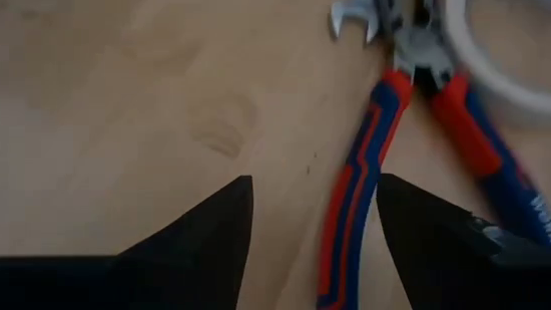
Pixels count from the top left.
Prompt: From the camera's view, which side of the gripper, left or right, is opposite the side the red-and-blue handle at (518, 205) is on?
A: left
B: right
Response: A

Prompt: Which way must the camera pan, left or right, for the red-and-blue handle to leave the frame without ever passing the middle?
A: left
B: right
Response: A

